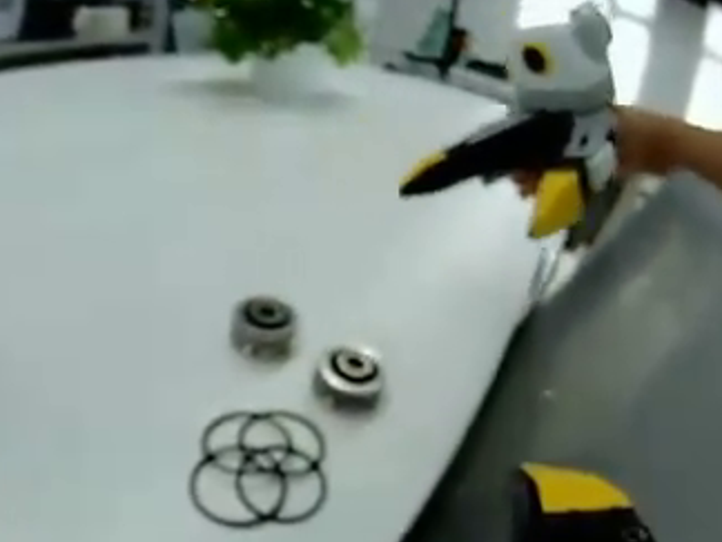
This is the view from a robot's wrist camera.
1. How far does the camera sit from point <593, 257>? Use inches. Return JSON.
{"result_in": 14.2}
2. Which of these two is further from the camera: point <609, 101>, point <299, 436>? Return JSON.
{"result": "point <609, 101>"}
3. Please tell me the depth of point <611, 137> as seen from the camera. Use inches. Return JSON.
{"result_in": 11.8}
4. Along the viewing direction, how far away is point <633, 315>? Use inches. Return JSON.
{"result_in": 10.8}
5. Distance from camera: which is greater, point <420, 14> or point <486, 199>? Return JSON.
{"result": "point <420, 14>"}
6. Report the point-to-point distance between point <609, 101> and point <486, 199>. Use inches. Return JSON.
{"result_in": 14.1}
